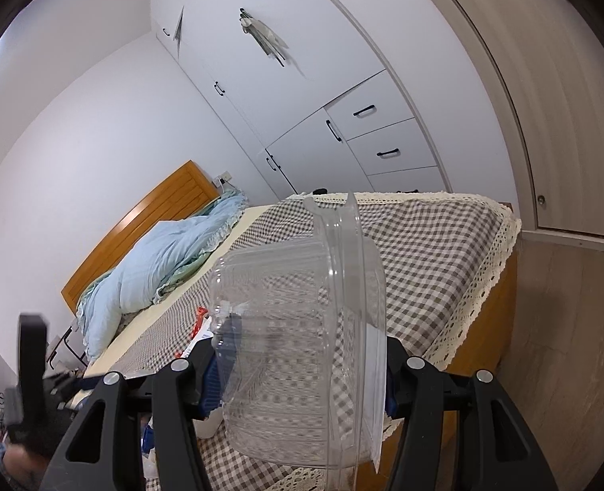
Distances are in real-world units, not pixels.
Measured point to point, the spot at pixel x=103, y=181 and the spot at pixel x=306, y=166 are 69.3 in apart.
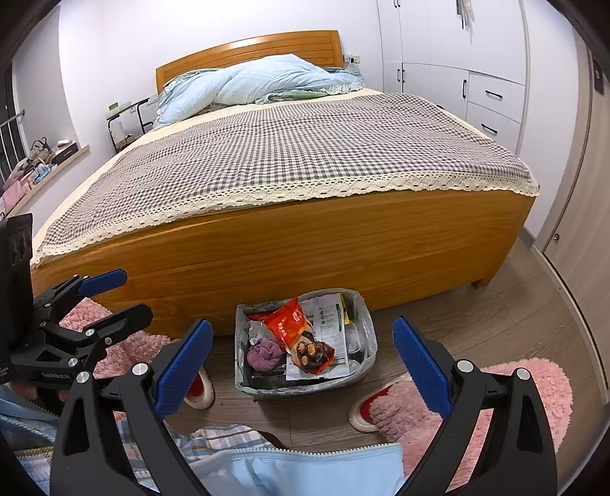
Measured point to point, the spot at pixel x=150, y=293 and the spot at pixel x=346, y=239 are 16.9 in apart.
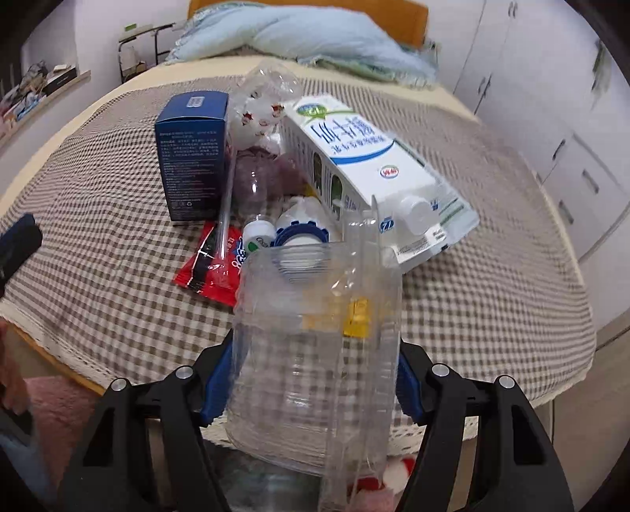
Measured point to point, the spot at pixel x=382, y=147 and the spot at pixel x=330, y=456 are 7.8 in apart.
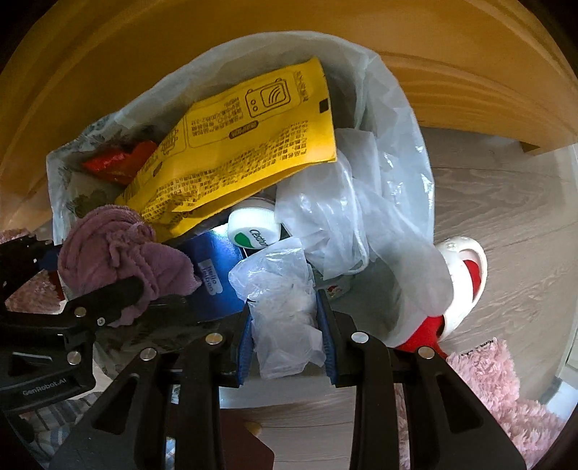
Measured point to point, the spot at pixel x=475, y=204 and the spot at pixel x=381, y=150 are 12.4 in apart.
